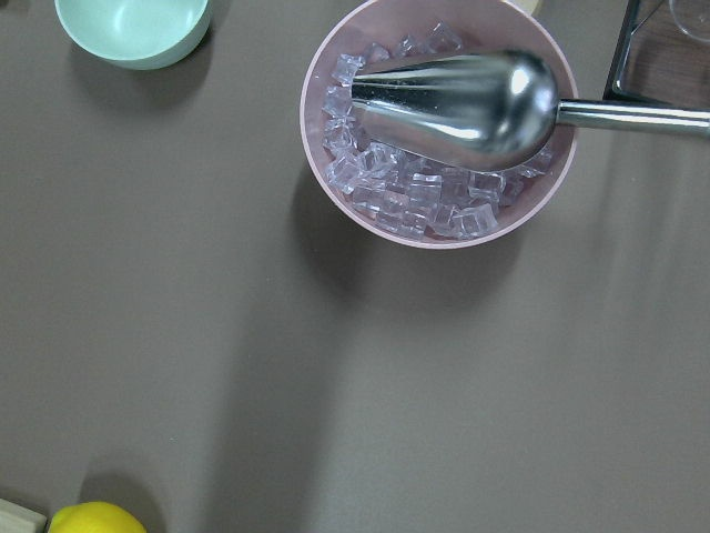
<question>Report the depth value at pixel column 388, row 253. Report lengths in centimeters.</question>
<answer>about 44.6 centimeters</answer>
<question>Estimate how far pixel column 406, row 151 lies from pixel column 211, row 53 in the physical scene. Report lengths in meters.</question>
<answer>about 0.222 meters</answer>
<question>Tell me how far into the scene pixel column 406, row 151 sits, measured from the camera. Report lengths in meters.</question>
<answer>about 0.392 meters</answer>
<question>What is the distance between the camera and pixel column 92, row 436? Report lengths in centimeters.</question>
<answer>about 43.4 centimeters</answer>
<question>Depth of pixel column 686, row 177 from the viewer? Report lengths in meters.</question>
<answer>about 0.446 meters</answer>
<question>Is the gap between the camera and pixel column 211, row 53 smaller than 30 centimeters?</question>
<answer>no</answer>
